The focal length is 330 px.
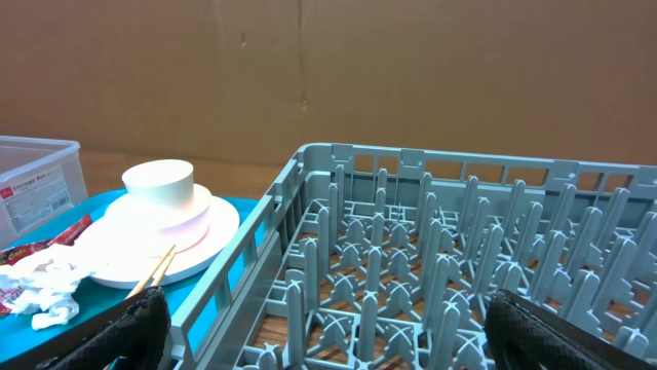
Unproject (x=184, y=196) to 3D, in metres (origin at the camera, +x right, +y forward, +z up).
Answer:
(-0.163, 0.383, -0.015)

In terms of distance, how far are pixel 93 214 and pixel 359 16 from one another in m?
0.492

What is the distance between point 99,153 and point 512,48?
2.656ft

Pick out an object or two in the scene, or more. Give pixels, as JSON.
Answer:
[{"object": "labelled clear container", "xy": [37, 185]}]

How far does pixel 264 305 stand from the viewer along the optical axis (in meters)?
0.310

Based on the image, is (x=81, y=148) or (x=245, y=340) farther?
(x=81, y=148)

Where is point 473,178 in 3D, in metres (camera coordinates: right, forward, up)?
(0.171, 0.382, 0.006)

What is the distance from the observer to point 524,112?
53.1 centimetres

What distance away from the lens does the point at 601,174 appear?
36.8 centimetres

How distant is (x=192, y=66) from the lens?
59.9cm

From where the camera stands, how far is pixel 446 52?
0.515 metres

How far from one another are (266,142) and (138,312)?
568mm

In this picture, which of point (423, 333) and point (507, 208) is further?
point (507, 208)

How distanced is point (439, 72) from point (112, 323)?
0.551 metres

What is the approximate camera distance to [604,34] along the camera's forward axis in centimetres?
47.0

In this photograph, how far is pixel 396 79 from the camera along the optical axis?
1.787 ft

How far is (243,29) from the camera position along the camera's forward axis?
1.818 feet

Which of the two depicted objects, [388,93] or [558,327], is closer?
[558,327]
